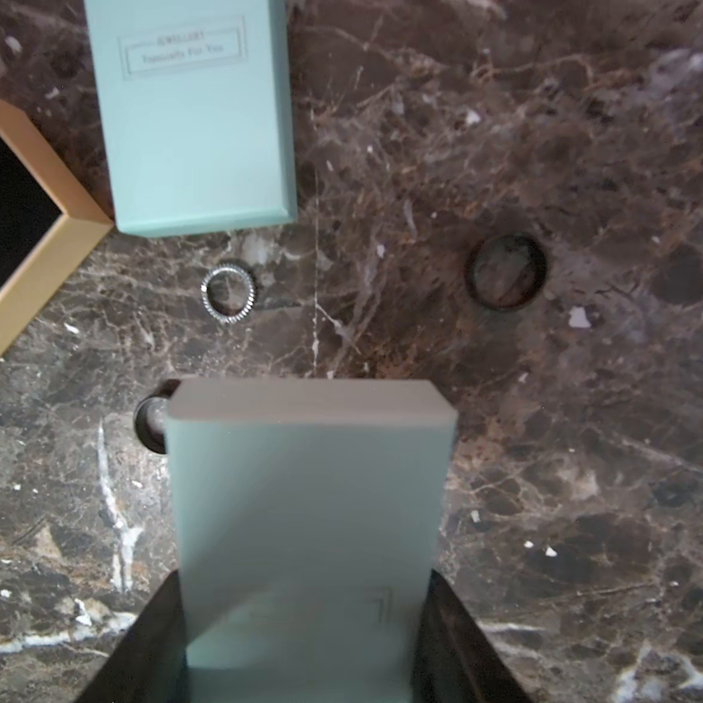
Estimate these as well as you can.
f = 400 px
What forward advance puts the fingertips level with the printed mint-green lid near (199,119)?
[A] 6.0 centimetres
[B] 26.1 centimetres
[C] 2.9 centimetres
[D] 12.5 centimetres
A

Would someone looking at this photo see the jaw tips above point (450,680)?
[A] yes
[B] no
A

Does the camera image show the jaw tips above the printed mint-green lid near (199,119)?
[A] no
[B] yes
A

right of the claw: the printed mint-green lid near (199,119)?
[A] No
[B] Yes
A

